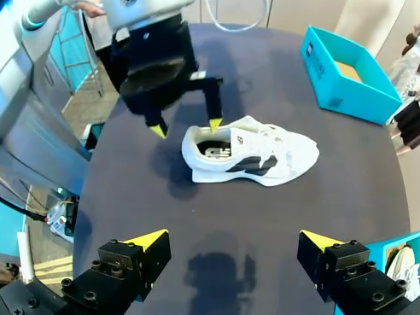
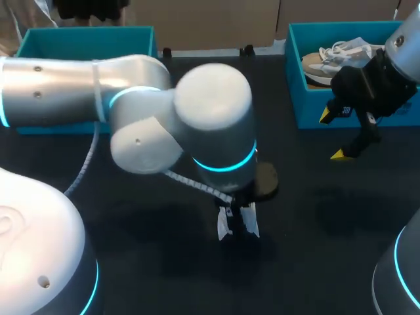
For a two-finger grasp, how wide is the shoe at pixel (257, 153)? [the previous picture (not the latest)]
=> Approximately 12.7 cm.
